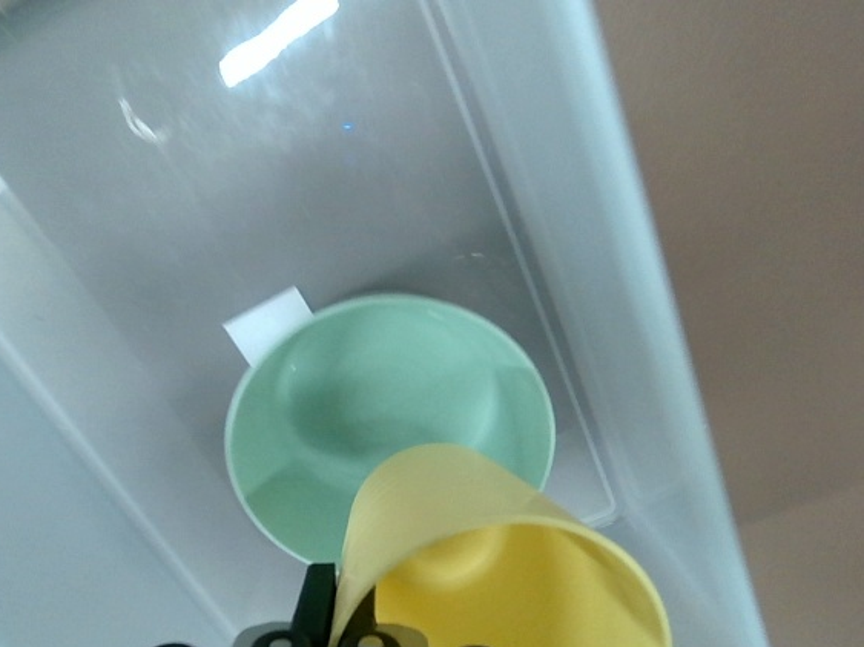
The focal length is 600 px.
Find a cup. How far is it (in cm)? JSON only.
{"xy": [540, 614], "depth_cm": 20.6}
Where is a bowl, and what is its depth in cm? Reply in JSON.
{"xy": [373, 413], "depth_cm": 25.2}
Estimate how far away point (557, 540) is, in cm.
20.6
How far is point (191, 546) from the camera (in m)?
0.278
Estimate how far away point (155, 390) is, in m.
0.242
